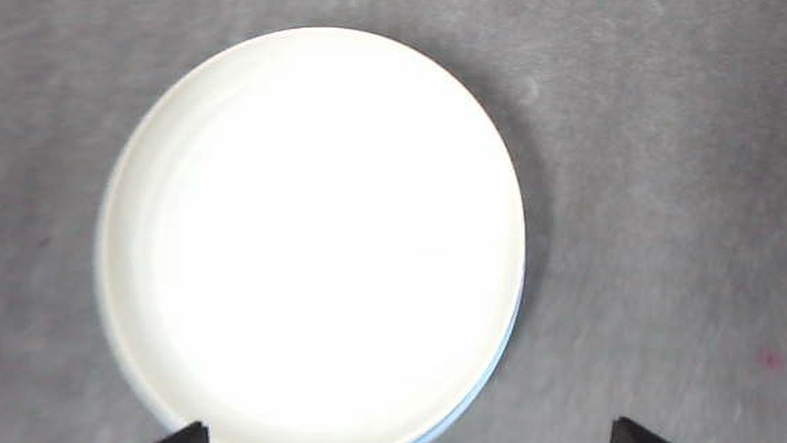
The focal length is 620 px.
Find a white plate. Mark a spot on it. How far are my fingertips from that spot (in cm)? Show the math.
Where the fingertips would meet: pixel (414, 440), depth ≈ 12.3 cm
White plate: pixel (311, 237), depth ≈ 32.4 cm
Ahead = object depth - fingertip depth = 32.4 - 12.3 = 20.1 cm
Right of the fingertips ≈ -5.2 cm
Down from the fingertips ≈ -5.8 cm
Straight-line distance = sqrt(ahead^2 + right^2 + down^2) = sqrt(20.1^2 + (-5.2)^2 + (-5.8)^2) = 21.6 cm
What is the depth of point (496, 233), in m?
0.305
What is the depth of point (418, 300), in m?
0.309
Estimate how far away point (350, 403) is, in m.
0.305
